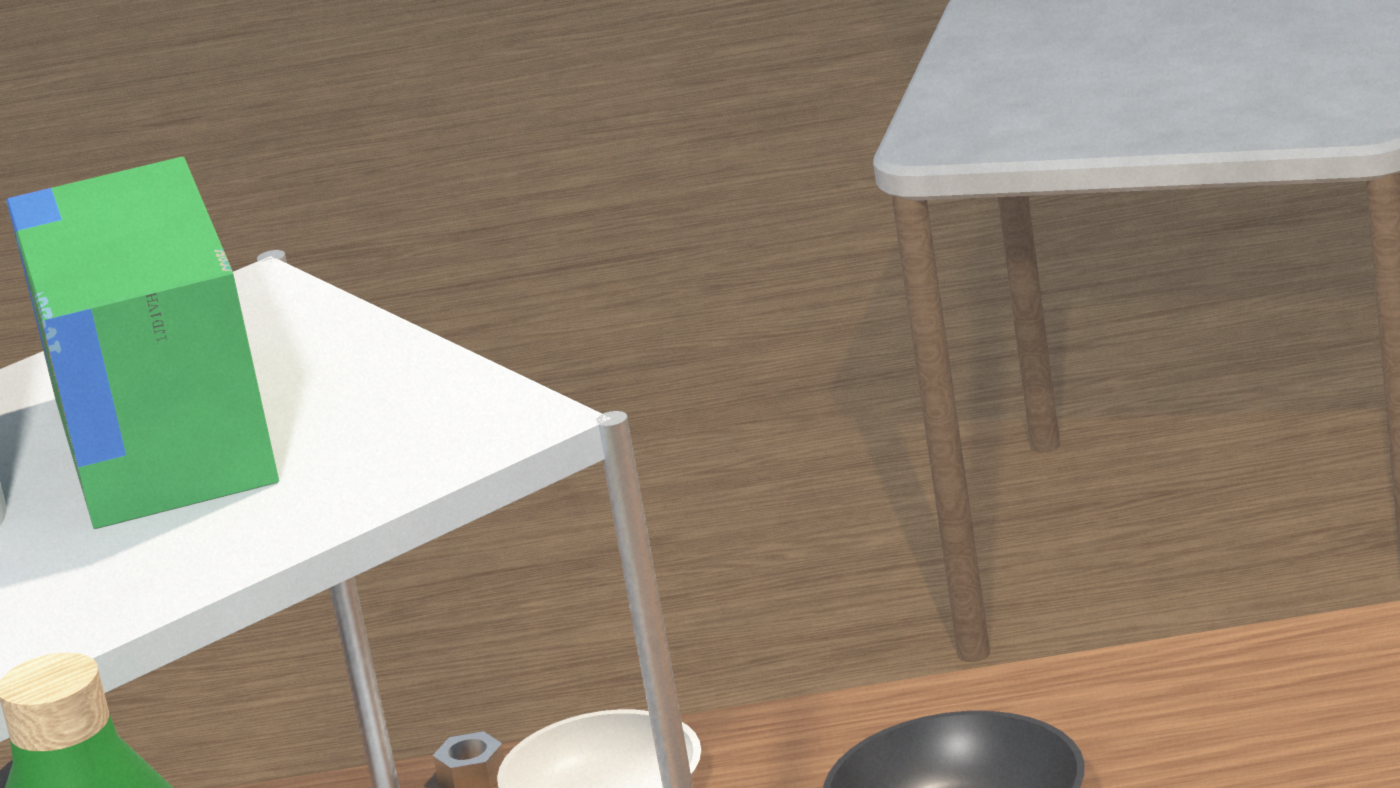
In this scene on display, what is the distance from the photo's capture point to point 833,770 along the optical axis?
1641mm

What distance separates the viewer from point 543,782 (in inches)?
67.22

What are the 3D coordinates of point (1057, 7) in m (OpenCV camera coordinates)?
(0.309, -0.334, 3.541)

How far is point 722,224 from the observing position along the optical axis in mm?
4394

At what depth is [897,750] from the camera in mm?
1661

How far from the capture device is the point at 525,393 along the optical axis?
4.691ft

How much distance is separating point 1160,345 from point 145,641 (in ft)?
8.958

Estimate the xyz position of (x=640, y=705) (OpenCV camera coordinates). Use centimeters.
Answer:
(-5.1, 26.6, 349.6)

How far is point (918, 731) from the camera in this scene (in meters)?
1.665

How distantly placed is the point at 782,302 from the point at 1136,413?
1.599ft

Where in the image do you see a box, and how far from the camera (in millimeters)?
[143,342], 1362 millimeters

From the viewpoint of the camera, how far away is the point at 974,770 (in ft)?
5.444

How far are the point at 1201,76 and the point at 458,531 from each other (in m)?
0.892

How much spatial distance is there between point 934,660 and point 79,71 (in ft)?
6.616

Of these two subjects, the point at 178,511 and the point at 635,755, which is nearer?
the point at 178,511

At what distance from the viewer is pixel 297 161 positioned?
15.575ft

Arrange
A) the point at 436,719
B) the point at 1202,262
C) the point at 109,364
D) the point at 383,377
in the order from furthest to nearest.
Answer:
the point at 1202,262
the point at 436,719
the point at 383,377
the point at 109,364

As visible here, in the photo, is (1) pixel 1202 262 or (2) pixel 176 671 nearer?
(2) pixel 176 671
